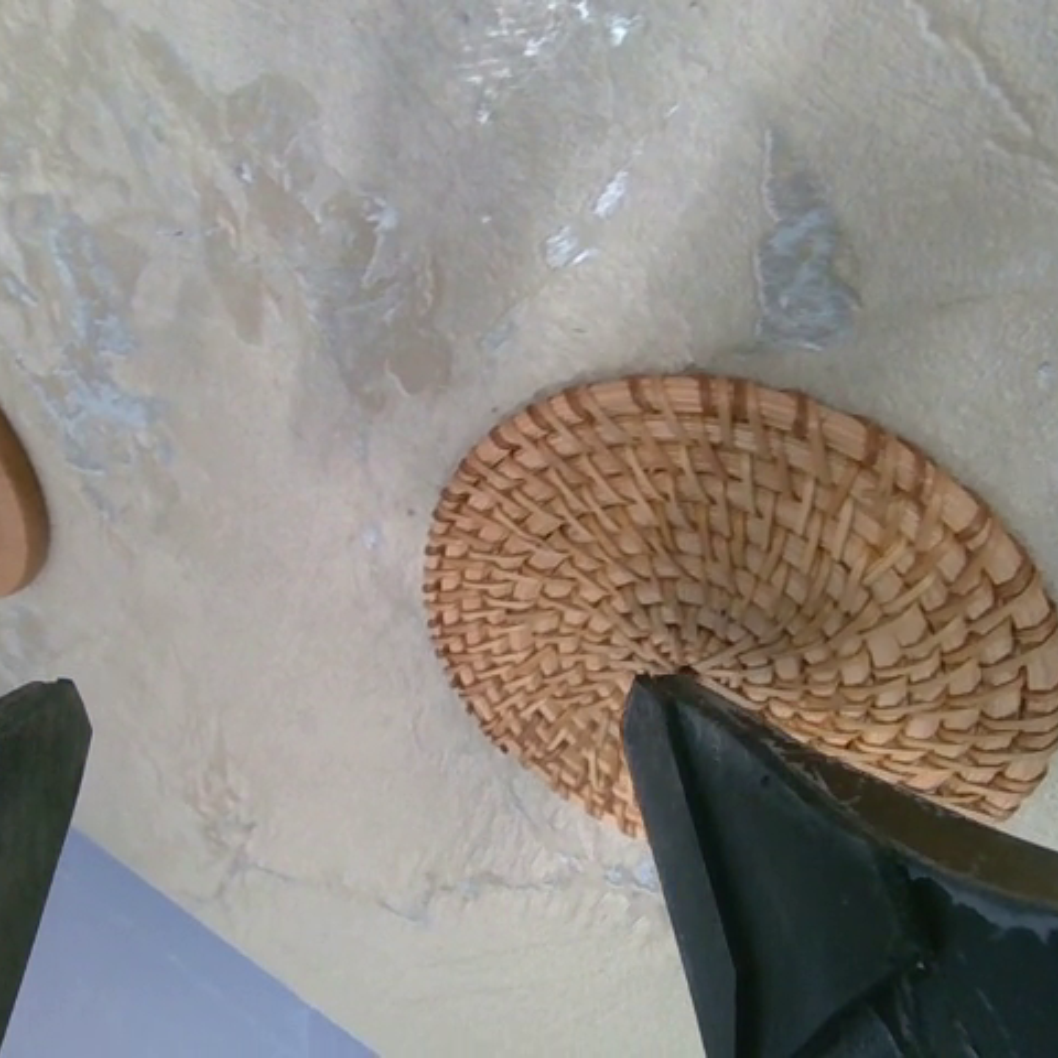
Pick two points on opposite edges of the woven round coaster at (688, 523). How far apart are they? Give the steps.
Actual span: about 10.2 cm
Edges: (431, 614), (1044, 588)
Apparent span = sqrt((1044 - 431)^2 + (614 - 588)^2) = 614 px
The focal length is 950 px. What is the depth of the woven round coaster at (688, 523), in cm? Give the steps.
Distance from the camera = focal length * actual span / apparent span = 950 * 10.2 / 614 = 15.8 cm
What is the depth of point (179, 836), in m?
0.324
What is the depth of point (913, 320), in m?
0.121
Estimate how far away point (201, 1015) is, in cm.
36.8
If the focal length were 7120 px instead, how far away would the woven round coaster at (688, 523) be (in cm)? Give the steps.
Distance from the camera = focal length * actual span / apparent span = 7120 * 10.2 / 614 = 118.3 cm
